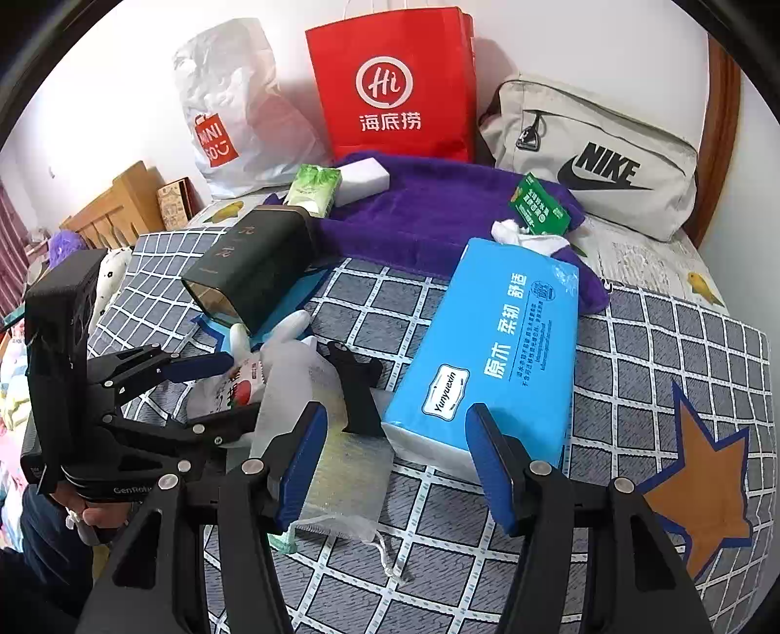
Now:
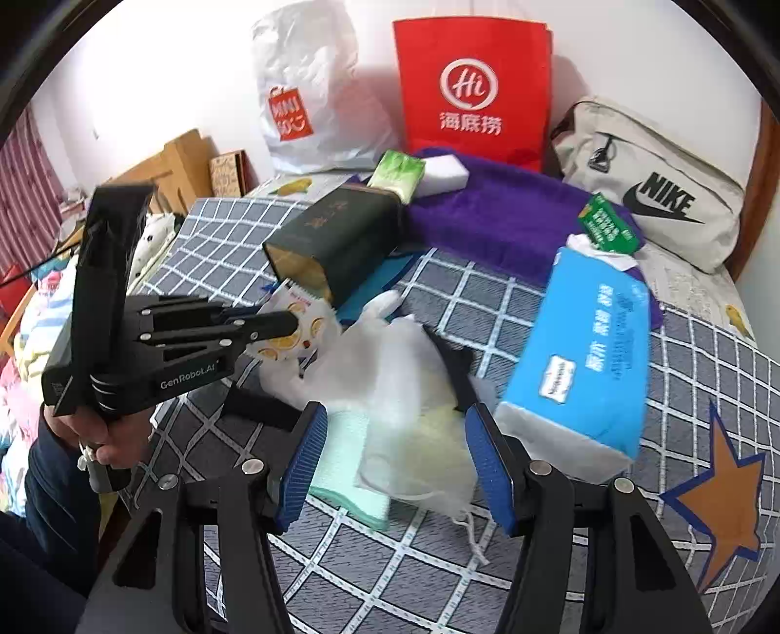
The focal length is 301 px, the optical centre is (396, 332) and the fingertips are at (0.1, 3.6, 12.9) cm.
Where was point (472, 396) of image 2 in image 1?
[374, 412]
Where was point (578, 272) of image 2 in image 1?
[487, 264]
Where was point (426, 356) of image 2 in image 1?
[321, 377]
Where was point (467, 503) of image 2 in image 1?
[376, 522]
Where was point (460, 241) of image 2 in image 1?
[370, 247]
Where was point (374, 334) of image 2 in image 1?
[269, 362]
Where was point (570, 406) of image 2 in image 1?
[459, 422]
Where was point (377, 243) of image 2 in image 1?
[288, 262]
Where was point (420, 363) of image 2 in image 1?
[314, 385]
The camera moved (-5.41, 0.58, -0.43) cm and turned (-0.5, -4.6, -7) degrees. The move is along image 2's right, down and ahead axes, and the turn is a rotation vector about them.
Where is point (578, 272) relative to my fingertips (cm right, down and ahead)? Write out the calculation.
In image 1: (487, 264)
Lens distortion: too large to triangulate
Estimated depth ≈ 19.1 cm
Right of the camera ≈ 13.5 cm
Down from the camera ≈ -4.4 cm
Offset = (right, down, depth) - fingertips = (13.5, -4.4, 19.1) - (0.1, 3.6, 12.9) = (13.4, -8.0, 6.2) cm
Between the fingers? no
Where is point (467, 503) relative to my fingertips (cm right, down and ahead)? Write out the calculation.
In image 1: (376, 522)
Lens distortion: too large to triangulate
Estimated depth ≈ 15.1 cm
Right of the camera ≈ 4.1 cm
Down from the camera ≈ 9.9 cm
Offset = (right, down, depth) - fingertips = (4.1, 9.9, 15.1) - (0.1, 3.6, 12.9) = (4.0, 6.3, 2.2) cm
Between the fingers? no
